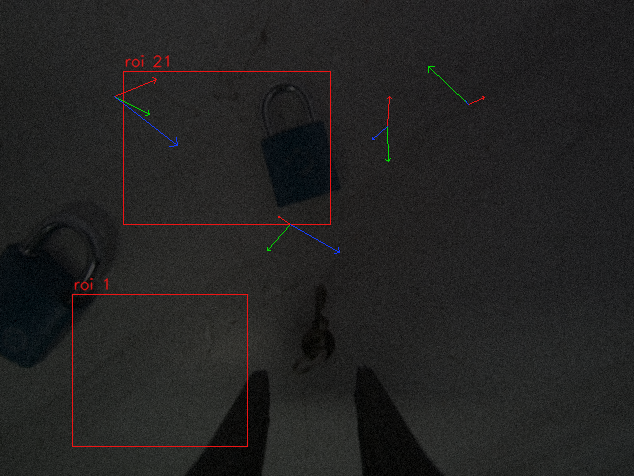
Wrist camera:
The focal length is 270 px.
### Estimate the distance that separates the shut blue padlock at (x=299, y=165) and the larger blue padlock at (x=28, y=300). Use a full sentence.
The straight-line distance between the shut blue padlock at (x=299, y=165) and the larger blue padlock at (x=28, y=300) is 11.9cm.

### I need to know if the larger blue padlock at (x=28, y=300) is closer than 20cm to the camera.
yep

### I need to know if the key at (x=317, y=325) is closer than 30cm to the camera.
yep

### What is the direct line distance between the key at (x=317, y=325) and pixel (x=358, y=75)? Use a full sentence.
The distance separating the key at (x=317, y=325) and pixel (x=358, y=75) is roughly 9.5cm.

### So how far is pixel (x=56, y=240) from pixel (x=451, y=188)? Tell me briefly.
The distance of pixel (x=56, y=240) from pixel (x=451, y=188) is about 16.8cm.

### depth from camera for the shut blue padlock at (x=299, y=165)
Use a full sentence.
From where the picture was taken, the shut blue padlock at (x=299, y=165) is about 9.7cm away.

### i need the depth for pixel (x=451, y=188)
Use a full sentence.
Judging by eye, pixel (x=451, y=188) is 10.5cm from the camera.

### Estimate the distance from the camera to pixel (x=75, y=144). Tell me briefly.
The range from the camera to pixel (x=75, y=144) is 11.0cm.

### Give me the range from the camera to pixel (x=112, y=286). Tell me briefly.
In this image, the depth of pixel (x=112, y=286) is roughly 11.7cm.

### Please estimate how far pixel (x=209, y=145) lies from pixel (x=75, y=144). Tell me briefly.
A string stretched from pixel (x=209, y=145) to pixel (x=75, y=144) would measure 5.9cm.

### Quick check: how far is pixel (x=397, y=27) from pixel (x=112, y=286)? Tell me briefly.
The distance from pixel (x=397, y=27) to pixel (x=112, y=286) is 15.4cm.

